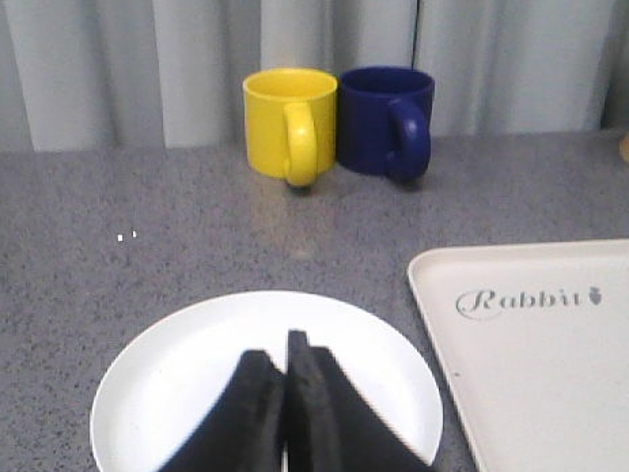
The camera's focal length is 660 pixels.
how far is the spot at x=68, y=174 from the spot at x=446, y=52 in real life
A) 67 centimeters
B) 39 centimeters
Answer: B) 39 centimeters
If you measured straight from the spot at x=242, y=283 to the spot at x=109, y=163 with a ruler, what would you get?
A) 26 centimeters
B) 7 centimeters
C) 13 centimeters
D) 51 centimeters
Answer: A) 26 centimeters
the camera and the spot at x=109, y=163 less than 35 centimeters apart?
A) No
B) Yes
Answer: A) No
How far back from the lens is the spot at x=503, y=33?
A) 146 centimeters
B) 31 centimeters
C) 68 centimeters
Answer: C) 68 centimeters
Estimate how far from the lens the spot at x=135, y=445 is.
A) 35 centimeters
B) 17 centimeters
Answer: A) 35 centimeters
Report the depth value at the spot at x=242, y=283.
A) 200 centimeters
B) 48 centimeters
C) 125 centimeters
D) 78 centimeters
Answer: B) 48 centimeters
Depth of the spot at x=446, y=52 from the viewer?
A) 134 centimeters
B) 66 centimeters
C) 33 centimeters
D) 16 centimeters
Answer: B) 66 centimeters
